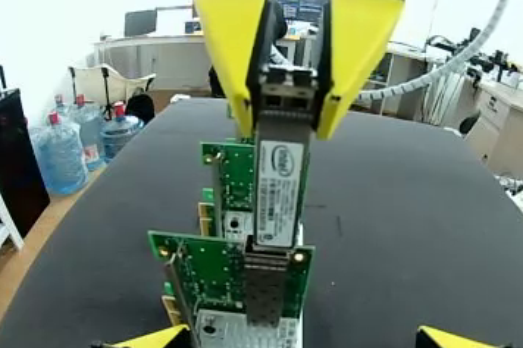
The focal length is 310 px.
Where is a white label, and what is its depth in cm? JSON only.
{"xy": [279, 160], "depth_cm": 9.2}
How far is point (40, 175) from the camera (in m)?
1.240
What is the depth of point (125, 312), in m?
0.234
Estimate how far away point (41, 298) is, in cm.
21.8
